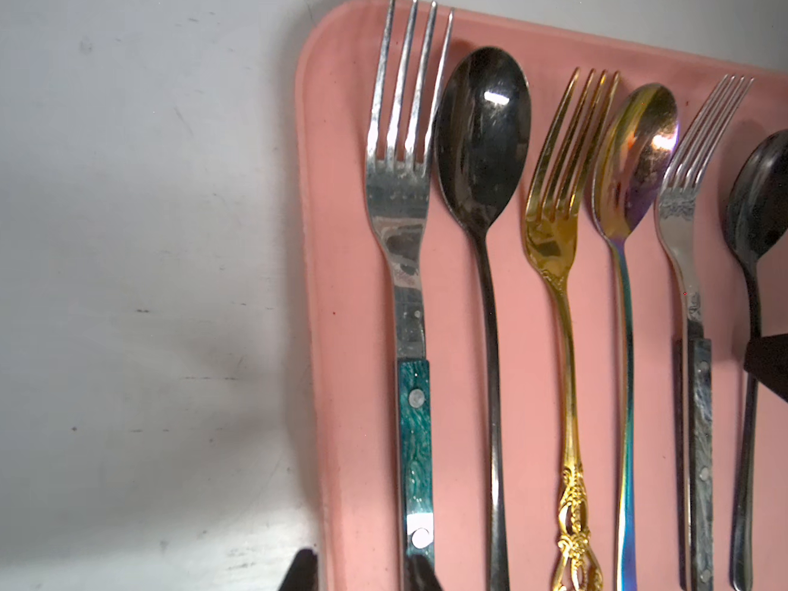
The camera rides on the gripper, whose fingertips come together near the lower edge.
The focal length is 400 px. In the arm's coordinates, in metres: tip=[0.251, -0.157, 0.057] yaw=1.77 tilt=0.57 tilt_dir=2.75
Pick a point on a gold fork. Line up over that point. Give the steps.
Gold fork: pixel (558, 229)
Going straight down, the gripper lands at: (322, 497)
Offset right in the picture ≈ 0.097 m
Offset up in the picture ≈ 0.093 m
Picture right, in the arm's axes = (cos(yaw), sin(yaw)) = (cos(1.77), sin(1.77)) = (-0.198, 0.980)
Picture up, in the arm's axes = (-sin(yaw), cos(yaw)) = (-0.980, -0.198)
Move = offset right · picture right + offset up · picture up = 0.097 · (-0.198, 0.980) + 0.093 · (-0.980, -0.198) = (-0.110, 0.077) m
New position = tip + move = (0.251, -0.157) + (-0.110, 0.077) = (0.141, -0.080) m
Distance to move = √((-0.110)² + 0.077²) = 0.134 m
Lined up before the move (within 0.02 m)? 0.134 ≥ 0.02, so no
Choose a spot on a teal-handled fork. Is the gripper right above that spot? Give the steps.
Teal-handled fork: pixel (403, 178)
Going straight down, the gripper lands at: (322, 497)
Offset right in the picture ≈ 0.028 m
Offset up in the picture ≈ 0.104 m
Picture right, in the arm's axes = (cos(yaw), sin(yaw)) = (cos(1.77), sin(1.77)) = (-0.198, 0.980)
Picture up, in the arm's axes = (-sin(yaw), cos(yaw)) = (-0.980, -0.198)
Move = offset right · picture right + offset up · picture up = 0.028 · (-0.198, 0.980) + 0.104 · (-0.980, -0.198) = (-0.107, 0.007) m
New position = tip + move = (0.251, -0.157) + (-0.107, 0.007) = (0.144, -0.150) m
Distance to move = √((-0.107)² + 0.007²) = 0.107 m
Lined up (within 0.02 m)? 0.107 ≥ 0.02, so no
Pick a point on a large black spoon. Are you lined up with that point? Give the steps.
Large black spoon: pixel (480, 134)
Going straight down, the gripper lands at: (322, 497)
Offset right in the picture ≈ 0.052 m
Offset up in the picture ≈ 0.117 m
Picture right, in the arm's axes = (cos(yaw), sin(yaw)) = (cos(1.77), sin(1.77)) = (-0.198, 0.980)
Picture up, in the arm's axes = (-sin(yaw), cos(yaw)) = (-0.980, -0.198)
Move = offset right · picture right + offset up · picture up = 0.052 · (-0.198, 0.980) + 0.117 · (-0.980, -0.198) = (-0.125, 0.028) m
New position = tip + move = (0.251, -0.157) + (-0.125, 0.028) = (0.126, -0.129) m
Distance to move = √((-0.125)² + 0.028²) = 0.128 m
Lined up (within 0.02 m)? 0.128 ≥ 0.02, so no
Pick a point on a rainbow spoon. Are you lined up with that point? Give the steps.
Rainbow spoon: pixel (638, 154)
Going straight down, the gripper lands at: (322, 497)
Offset right in the picture ≈ 0.125 m
Offset up in the picture ≈ 0.120 m
Picture right, in the arm's axes = (cos(yaw), sin(yaw)) = (cos(1.77), sin(1.77)) = (-0.198, 0.980)
Picture up, in the arm's axes = (-sin(yaw), cos(yaw)) = (-0.980, -0.198)
Move = offset right · picture right + offset up · picture up = 0.125 · (-0.198, 0.980) + 0.120 · (-0.980, -0.198) = (-0.142, 0.099) m
New position = tip + move = (0.251, -0.157) + (-0.142, 0.099) = (0.109, -0.058) m
Distance to move = √((-0.142)² + 0.099²) = 0.173 m
Lined up (within 0.02 m)? 0.173 ≥ 0.02, so no
